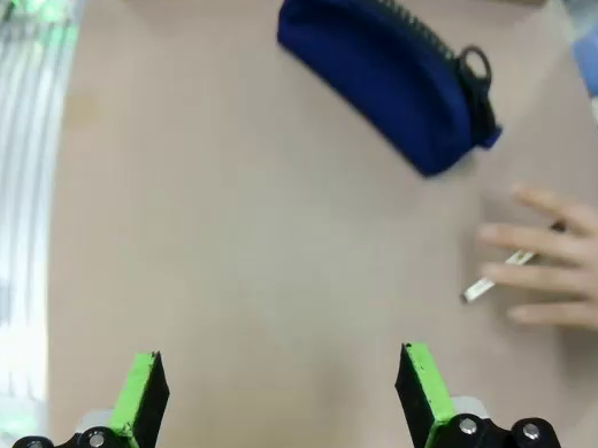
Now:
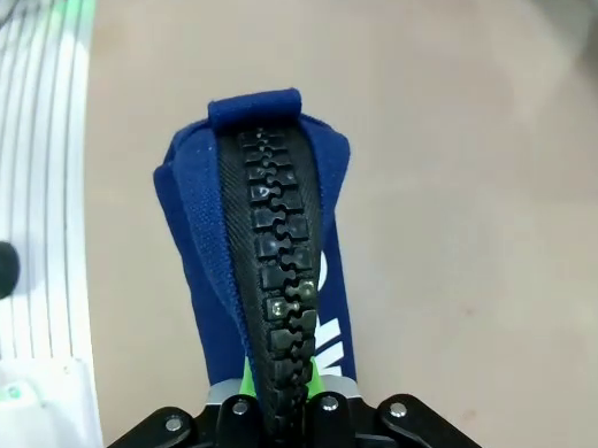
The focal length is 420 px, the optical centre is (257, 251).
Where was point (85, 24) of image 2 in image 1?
[65, 60]
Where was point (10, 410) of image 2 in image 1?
out of view
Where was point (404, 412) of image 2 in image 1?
on the gripper
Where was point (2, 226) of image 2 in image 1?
out of view
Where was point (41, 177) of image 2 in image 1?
[11, 218]
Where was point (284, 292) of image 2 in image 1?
moved
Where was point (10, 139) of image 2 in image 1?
out of view
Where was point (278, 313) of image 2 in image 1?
out of view
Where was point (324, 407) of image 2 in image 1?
on the gripper
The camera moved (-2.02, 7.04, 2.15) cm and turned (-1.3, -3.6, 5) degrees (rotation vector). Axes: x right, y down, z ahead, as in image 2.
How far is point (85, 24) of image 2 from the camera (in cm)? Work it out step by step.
Match in image 1: (65, 60)
Lens distortion: too large to triangulate
Depth ≈ 54.3 cm
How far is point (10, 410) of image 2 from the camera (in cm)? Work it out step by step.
Match in image 1: out of view, so can't triangulate
Depth ≈ 38.3 cm
